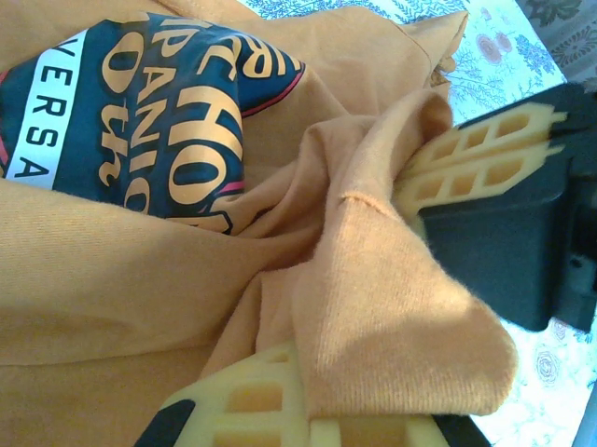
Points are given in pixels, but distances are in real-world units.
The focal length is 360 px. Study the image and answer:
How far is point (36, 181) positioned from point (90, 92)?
4.5 cm

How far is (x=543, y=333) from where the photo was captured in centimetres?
30.2

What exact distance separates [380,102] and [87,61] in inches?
5.82

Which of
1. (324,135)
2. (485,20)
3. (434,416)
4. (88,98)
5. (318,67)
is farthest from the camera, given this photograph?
(485,20)

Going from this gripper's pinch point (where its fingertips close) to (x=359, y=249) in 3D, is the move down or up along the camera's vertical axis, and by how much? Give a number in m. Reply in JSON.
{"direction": "up", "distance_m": 0.030}

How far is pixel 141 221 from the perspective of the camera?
0.339ft

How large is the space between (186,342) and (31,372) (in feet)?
0.178

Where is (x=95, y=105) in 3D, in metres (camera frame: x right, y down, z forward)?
(-0.091, -0.053, 0.160)

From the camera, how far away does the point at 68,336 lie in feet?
0.392

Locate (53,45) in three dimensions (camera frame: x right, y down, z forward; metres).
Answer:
(-0.129, -0.093, 0.187)

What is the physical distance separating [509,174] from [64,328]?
143mm

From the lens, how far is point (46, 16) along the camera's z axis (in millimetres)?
189

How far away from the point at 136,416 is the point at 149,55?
142 millimetres

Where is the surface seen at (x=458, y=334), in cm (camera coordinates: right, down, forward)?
(2.7, 1.9, 6.2)

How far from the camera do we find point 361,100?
19.8 centimetres

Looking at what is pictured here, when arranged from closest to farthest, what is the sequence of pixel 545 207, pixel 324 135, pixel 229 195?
pixel 545 207
pixel 229 195
pixel 324 135

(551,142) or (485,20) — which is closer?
(551,142)

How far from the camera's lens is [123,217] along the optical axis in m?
0.103

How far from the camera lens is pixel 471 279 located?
11.4cm

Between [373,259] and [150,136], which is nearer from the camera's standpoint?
[373,259]

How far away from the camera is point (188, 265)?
0.366 feet

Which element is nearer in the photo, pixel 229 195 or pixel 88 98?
pixel 229 195

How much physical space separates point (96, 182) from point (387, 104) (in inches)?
6.23

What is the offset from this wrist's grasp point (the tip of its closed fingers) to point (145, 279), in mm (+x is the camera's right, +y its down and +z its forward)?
(-49, -18, 15)

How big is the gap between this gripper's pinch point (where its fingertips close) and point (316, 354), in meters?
0.034

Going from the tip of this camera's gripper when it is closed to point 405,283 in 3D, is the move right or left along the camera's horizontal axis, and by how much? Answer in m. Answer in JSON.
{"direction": "right", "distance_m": 0.017}

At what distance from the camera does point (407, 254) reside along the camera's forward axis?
7.0cm
